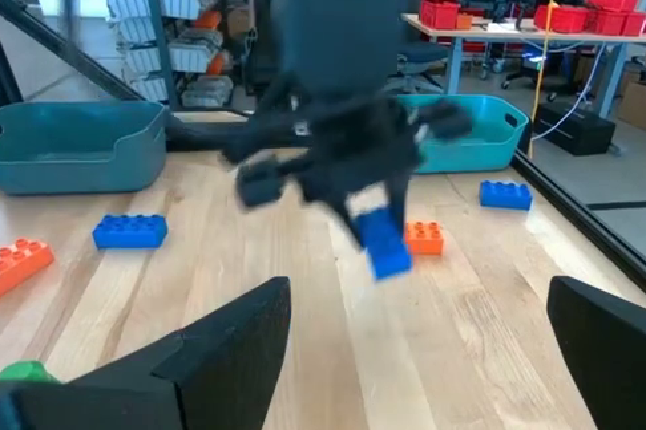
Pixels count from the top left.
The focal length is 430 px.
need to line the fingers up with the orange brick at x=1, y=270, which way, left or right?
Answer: Should be left.
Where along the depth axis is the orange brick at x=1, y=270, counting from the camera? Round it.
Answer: Roughly 37cm from the viewpoint.
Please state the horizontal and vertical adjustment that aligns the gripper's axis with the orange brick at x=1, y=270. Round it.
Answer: It's 34cm to the left and 11cm down.
